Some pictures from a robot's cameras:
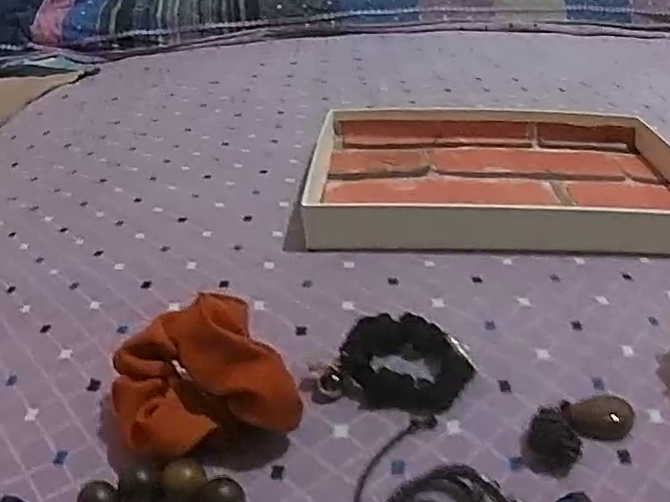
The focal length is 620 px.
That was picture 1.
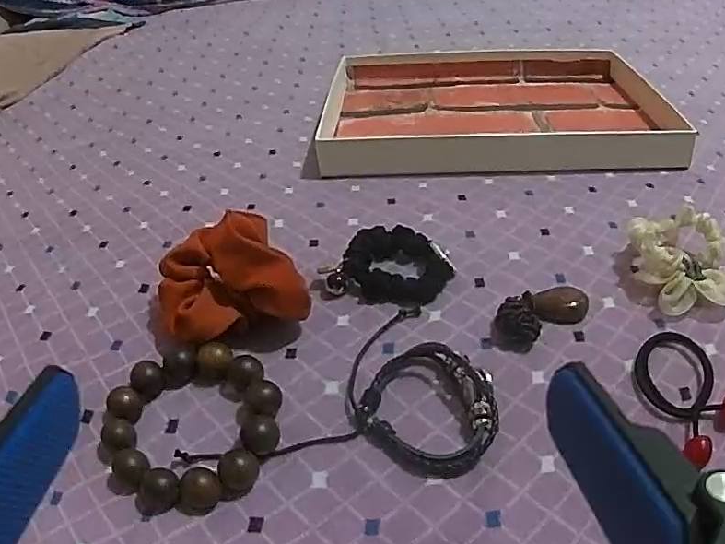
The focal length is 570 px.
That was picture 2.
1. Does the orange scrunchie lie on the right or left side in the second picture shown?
Left.
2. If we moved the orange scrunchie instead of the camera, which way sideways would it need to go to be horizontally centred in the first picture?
Right.
